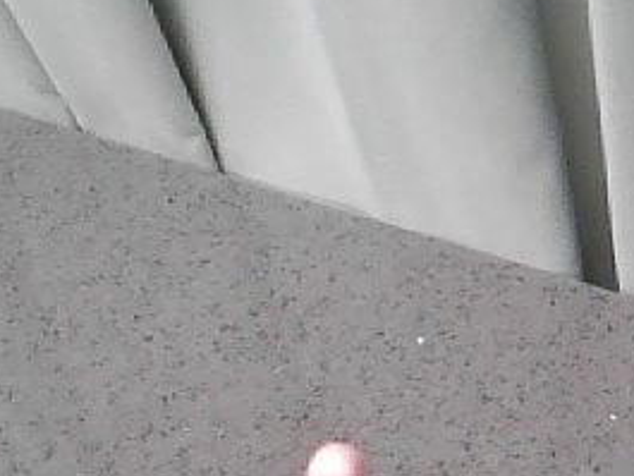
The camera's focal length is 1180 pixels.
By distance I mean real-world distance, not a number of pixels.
distance from the spot at <135, 434> to the spot at <422, 166> = 157mm
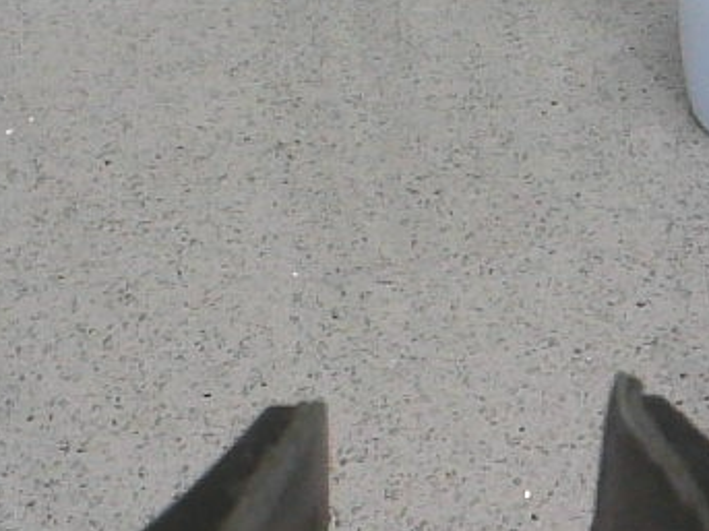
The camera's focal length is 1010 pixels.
distance from the spot at <27, 358> to the spot at <290, 321> = 102mm
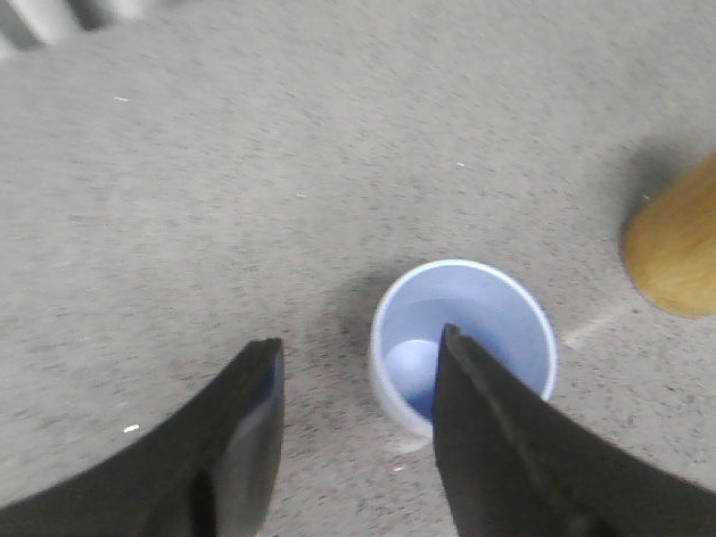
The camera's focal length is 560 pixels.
distance from the spot at <27, 141> to the spot at <100, 96> = 56mm
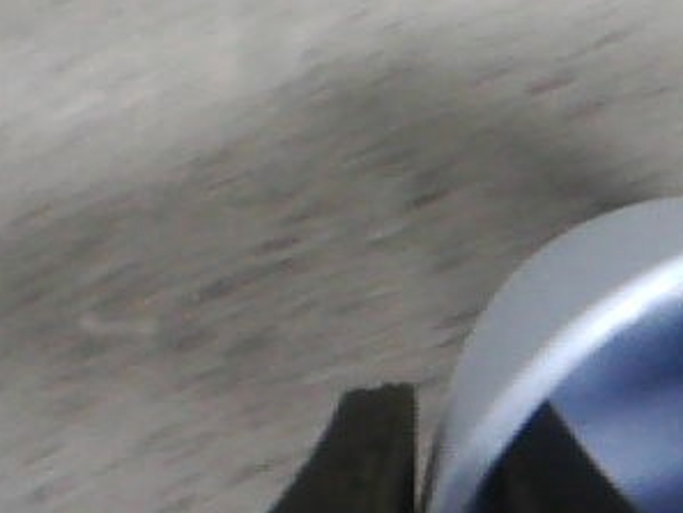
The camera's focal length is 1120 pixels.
distance from the spot at <431, 47> to the spot at <619, 182> = 45mm
